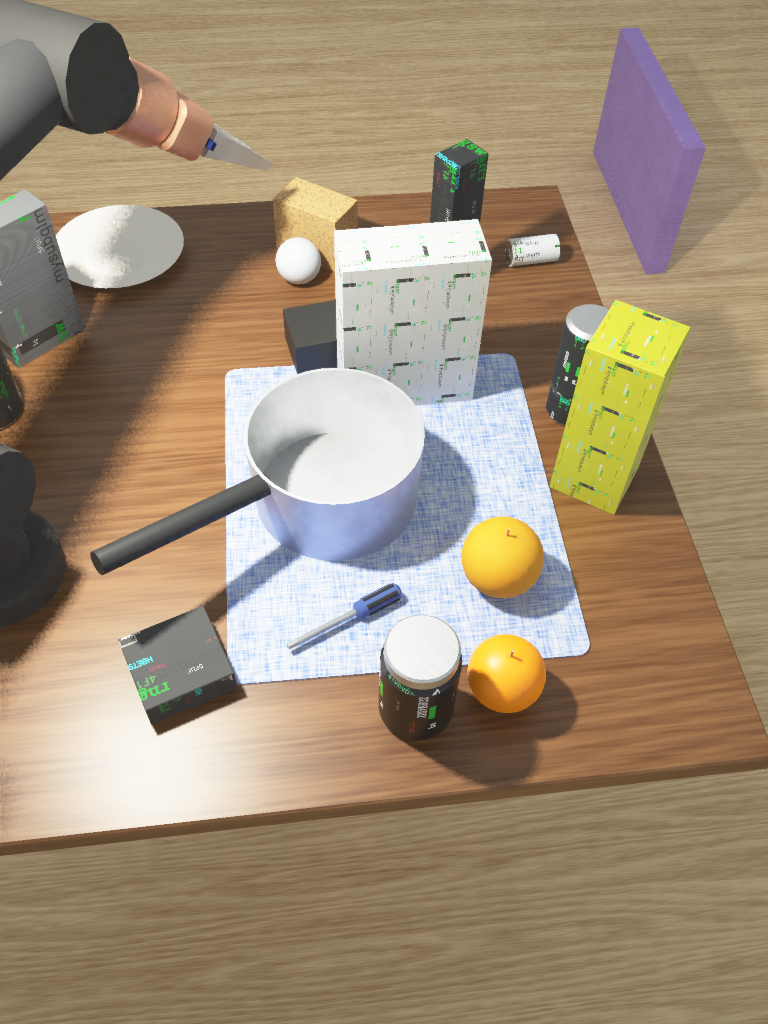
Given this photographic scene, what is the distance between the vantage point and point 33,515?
0.91 meters

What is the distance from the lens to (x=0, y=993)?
127.8cm

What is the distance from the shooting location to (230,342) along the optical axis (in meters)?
1.10

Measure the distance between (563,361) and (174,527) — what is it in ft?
1.41

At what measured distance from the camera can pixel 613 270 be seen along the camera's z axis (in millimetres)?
2198

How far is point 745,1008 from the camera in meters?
1.29

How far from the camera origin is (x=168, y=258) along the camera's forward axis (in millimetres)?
1168

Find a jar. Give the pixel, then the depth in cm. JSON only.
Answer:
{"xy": [419, 677], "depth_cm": 72.9}

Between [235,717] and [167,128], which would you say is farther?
[167,128]

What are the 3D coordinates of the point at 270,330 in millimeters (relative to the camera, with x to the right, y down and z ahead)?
(-133, -213, 1114)

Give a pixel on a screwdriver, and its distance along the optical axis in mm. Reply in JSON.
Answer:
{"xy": [358, 610], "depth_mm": 872}

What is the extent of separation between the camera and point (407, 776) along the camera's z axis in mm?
797

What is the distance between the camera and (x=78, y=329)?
43.31 inches

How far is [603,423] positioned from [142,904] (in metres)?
0.96

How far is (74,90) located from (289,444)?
0.39m

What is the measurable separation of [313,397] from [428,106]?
191.2 cm

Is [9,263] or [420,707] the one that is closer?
[420,707]

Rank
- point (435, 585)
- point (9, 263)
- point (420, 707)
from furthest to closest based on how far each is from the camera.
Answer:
point (9, 263) → point (435, 585) → point (420, 707)

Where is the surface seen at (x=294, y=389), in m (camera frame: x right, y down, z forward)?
(-0.089, -0.122, 0.947)
